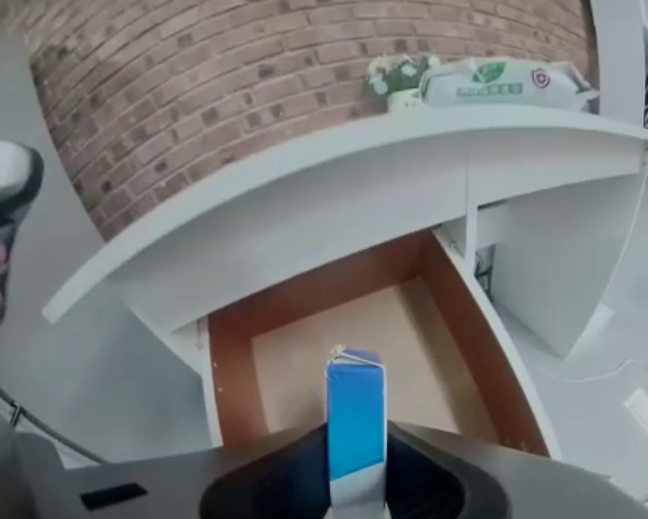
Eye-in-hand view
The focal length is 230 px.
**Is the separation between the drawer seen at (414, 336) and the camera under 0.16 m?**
no

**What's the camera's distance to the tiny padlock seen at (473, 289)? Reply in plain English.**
I don't see a tiny padlock.

